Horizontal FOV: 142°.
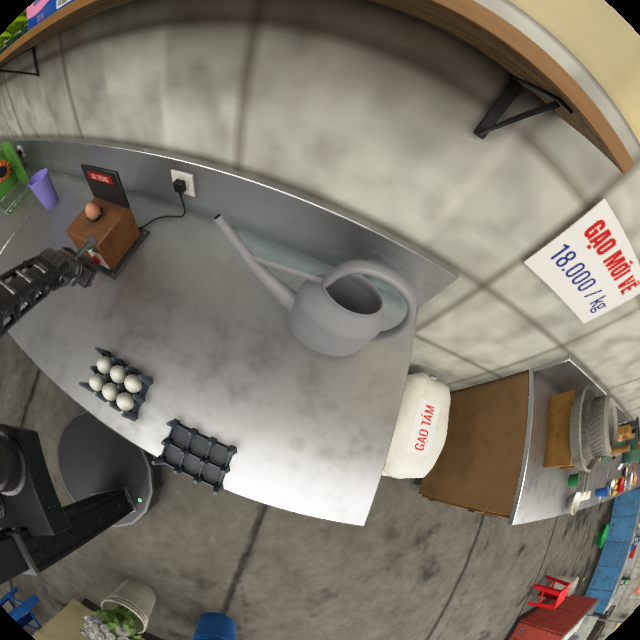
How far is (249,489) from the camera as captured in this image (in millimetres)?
487

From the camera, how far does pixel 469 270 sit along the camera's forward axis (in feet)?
2.025

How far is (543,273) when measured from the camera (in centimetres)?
49.1

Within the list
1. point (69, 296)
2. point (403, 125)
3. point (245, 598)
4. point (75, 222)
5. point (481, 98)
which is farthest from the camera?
point (245, 598)

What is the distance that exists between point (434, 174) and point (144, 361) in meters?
0.782

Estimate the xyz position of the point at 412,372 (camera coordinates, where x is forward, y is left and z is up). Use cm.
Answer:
(135.8, -51.6, -29.3)

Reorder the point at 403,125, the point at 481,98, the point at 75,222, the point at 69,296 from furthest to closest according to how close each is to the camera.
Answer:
the point at 69,296 > the point at 75,222 > the point at 403,125 > the point at 481,98

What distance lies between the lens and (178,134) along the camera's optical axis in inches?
19.34

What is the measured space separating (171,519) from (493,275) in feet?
5.798

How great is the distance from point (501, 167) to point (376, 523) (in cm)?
172.3

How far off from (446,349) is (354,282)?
26.33 inches

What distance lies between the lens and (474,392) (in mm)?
1219

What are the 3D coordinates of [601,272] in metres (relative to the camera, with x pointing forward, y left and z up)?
(0.377, -0.740, 0.125)

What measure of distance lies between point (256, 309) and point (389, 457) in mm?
833

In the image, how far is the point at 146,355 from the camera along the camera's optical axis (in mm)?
535

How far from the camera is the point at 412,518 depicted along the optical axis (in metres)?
1.231

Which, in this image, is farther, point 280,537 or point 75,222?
point 280,537

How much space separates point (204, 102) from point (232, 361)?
63.2cm

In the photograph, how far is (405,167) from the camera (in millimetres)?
446

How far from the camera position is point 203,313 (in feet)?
2.022

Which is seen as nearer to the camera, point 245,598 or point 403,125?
point 403,125

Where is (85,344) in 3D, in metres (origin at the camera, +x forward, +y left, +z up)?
(0.488, 0.628, -0.066)

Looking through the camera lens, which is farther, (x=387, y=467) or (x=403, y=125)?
(x=387, y=467)
